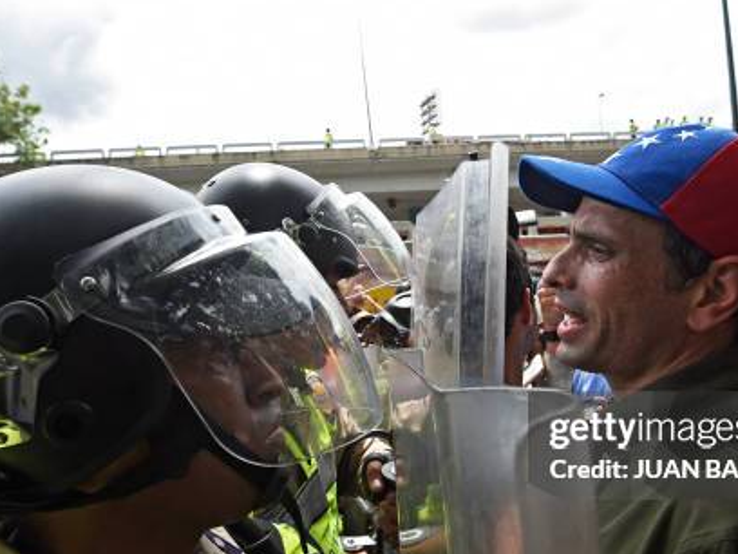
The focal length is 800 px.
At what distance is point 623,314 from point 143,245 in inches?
34.2

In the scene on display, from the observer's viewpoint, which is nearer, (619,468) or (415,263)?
(619,468)

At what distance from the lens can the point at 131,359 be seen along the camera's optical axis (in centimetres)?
134

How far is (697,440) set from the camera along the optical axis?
1.08m

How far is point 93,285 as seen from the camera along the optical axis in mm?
1341

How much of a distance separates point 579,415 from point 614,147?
4091 centimetres

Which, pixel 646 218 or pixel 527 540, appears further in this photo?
pixel 646 218

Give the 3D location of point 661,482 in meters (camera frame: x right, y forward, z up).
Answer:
(0.41, 1.08, -0.29)

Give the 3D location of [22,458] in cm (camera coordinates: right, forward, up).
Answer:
(-55, 130, -29)

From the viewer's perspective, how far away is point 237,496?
1372mm

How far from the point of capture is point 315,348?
4.98 ft

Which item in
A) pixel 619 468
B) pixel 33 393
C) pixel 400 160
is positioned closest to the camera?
pixel 619 468

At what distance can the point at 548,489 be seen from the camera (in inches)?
28.3

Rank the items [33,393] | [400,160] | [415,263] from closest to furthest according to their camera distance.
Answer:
[33,393]
[415,263]
[400,160]

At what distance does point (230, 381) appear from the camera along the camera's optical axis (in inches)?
54.1

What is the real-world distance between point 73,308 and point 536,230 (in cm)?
3062

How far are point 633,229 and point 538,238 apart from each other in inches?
1092

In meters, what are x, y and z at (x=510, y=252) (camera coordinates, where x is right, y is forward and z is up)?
(0.33, 1.85, 0.06)

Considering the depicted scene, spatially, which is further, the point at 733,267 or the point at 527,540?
the point at 733,267

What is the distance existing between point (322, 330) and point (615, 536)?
0.66 m

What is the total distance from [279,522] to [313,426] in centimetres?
87

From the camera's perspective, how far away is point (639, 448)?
1.02 m

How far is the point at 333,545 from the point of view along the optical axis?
2370 mm
